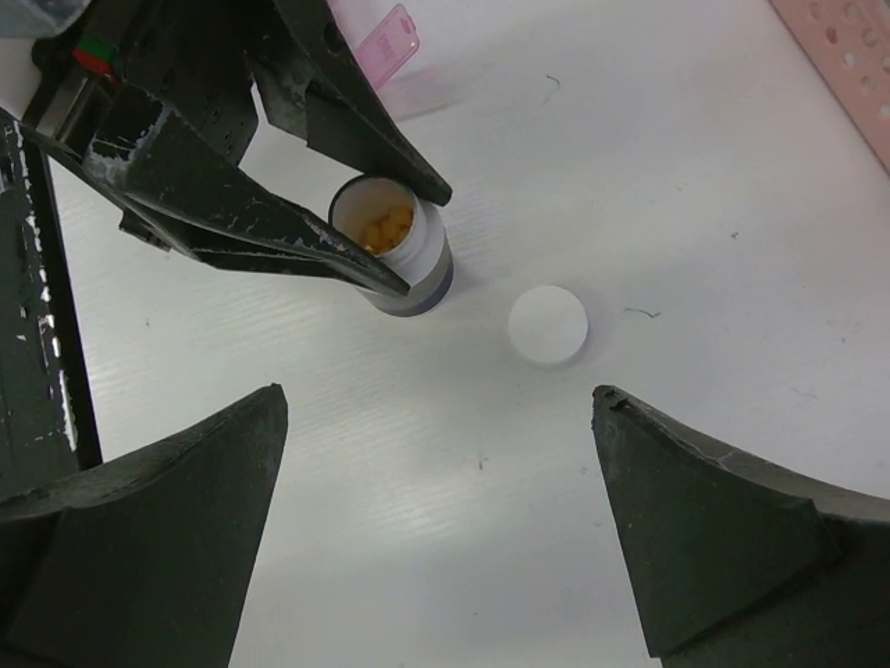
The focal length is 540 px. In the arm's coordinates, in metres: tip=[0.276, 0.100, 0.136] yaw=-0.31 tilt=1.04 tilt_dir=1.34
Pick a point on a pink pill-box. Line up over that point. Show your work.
Pink pill-box: at (385, 39)
Where the gripper would land: (472, 405)
Offset right in the image ≈ -0.040 m
Offset up in the image ≈ 0.185 m
Image right, in the arm's axes = (cos(yaw), sin(yaw)) = (cos(-0.31), sin(-0.31)) = (0.952, -0.305)
Image up, in the arm's axes = (-sin(yaw), cos(yaw)) = (0.305, 0.952)
Move = offset right × image right + offset up × image up = -0.040 × (0.952, -0.305) + 0.185 × (0.305, 0.952) = (0.018, 0.188) m
Target = tip + move = (0.276, 0.100) + (0.018, 0.188) = (0.294, 0.288) m
Length of the move = √(0.018² + 0.188²) = 0.189 m
Lined up before moving (within 0.02 m)? 0.189 ≥ 0.02, so no
